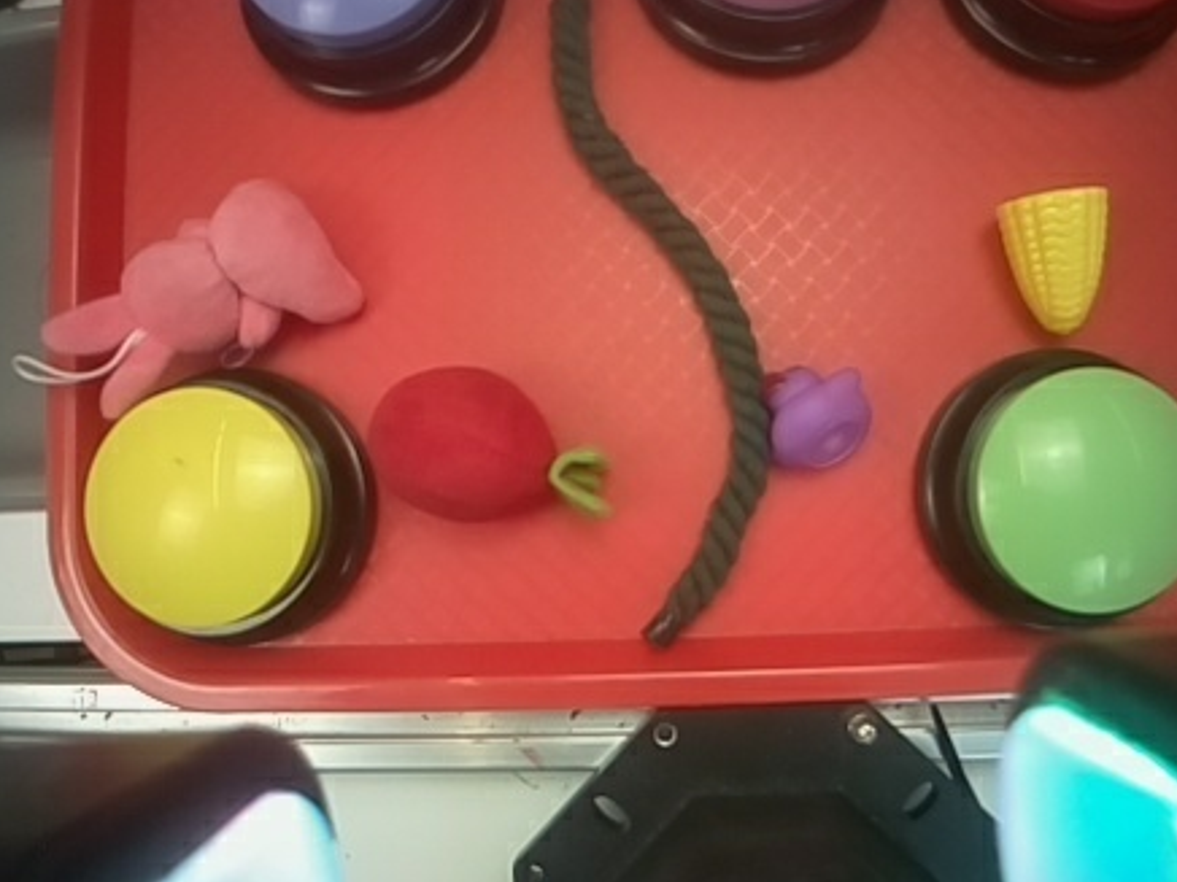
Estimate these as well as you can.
Measured horizontally, which side edge of the photo is a longer distance from the red tray at pixel 840,184: left or right? Answer: Left.
Sorting the image centre and the red tray at pixel 840,184 by x descending, which comes first, the centre or the object? Answer: The object.
